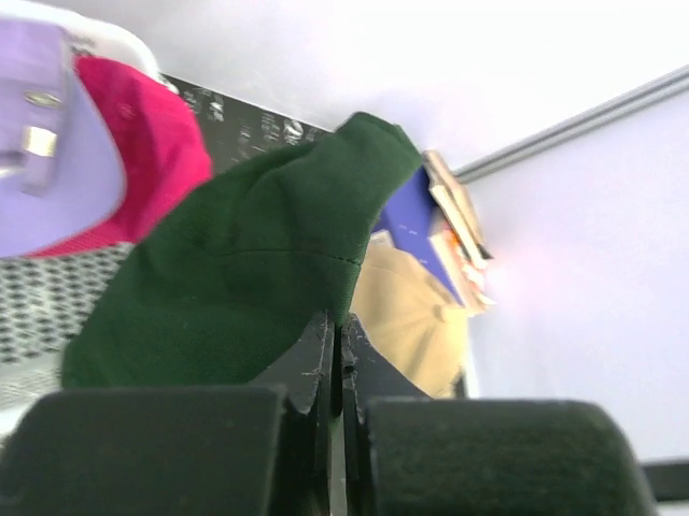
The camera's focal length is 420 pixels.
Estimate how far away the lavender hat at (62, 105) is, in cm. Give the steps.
Physical span ~ 18.7 cm
Edge pixels: (62, 30), (62, 240)
Apparent span = 240 - 30 = 210 px
Distance from the camera = focal length * physical span / apparent span = 420 * 18.7 / 210 = 37.4 cm
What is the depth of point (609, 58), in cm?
62.0
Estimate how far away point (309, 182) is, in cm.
15.0
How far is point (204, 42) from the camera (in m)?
0.51
